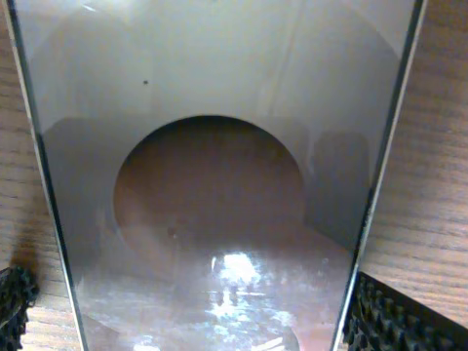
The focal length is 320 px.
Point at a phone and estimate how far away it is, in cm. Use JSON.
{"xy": [214, 103], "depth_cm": 6.8}
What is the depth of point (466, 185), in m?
0.09
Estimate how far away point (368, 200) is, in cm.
7.8
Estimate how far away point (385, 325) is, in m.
0.08
